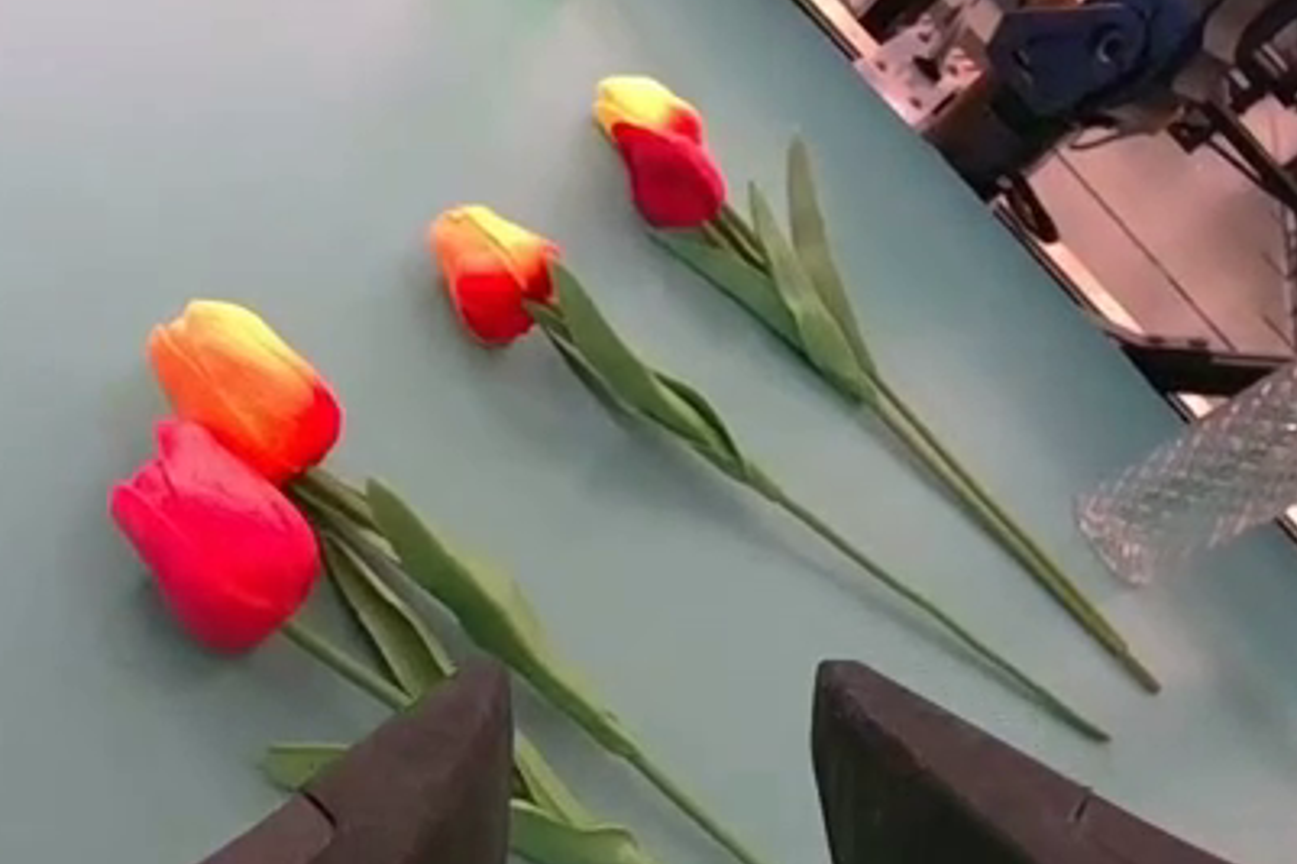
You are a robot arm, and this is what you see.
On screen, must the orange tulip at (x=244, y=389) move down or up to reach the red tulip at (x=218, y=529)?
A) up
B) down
B) down
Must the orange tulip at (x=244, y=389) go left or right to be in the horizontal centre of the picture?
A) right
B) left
A) right
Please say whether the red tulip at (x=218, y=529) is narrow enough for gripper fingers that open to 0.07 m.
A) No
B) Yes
B) Yes
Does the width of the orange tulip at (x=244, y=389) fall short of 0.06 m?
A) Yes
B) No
A) Yes
